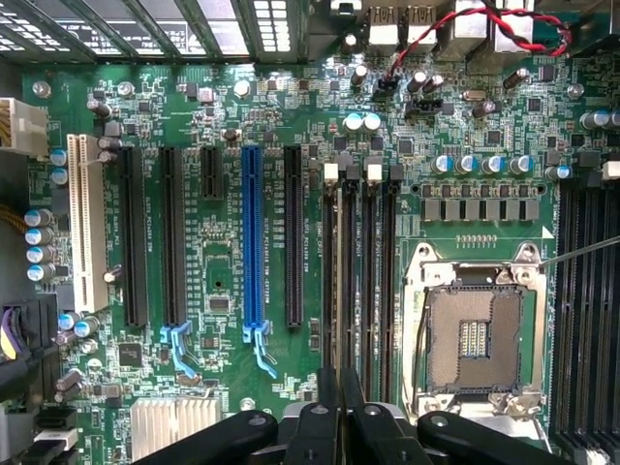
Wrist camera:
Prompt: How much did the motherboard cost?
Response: I can't tell the motherboard's price from the photo.

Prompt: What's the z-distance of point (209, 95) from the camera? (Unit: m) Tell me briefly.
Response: I'd estimate 0.193 m.

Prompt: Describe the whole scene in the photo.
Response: A green computer motherboard fills the view, with a row of long expansion slots on the left, black memory slots, and a square metal-framed processor socket on the right. A black gripper reaches in from the bottom edge, and a twisted red and black wire runs across the top right.

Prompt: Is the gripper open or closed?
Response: Closed, or very nearly so

